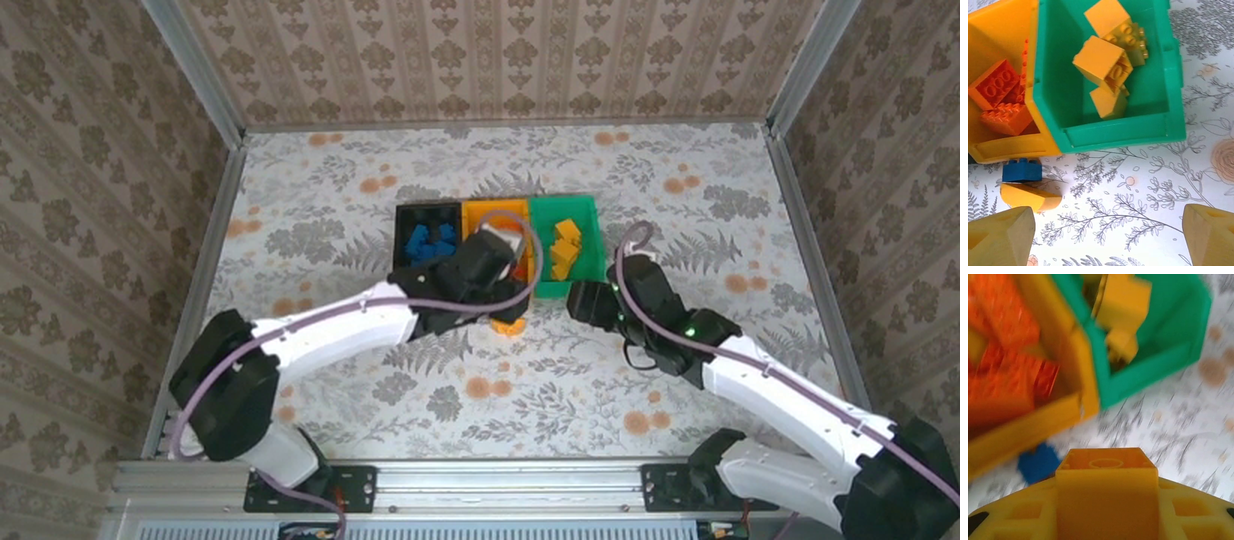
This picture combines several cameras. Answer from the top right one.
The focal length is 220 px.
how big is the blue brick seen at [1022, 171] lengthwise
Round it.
4 cm

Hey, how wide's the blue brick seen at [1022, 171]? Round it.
3 cm

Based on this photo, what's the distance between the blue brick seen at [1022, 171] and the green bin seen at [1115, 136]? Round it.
11 cm

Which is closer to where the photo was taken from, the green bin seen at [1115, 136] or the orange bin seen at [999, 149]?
the green bin

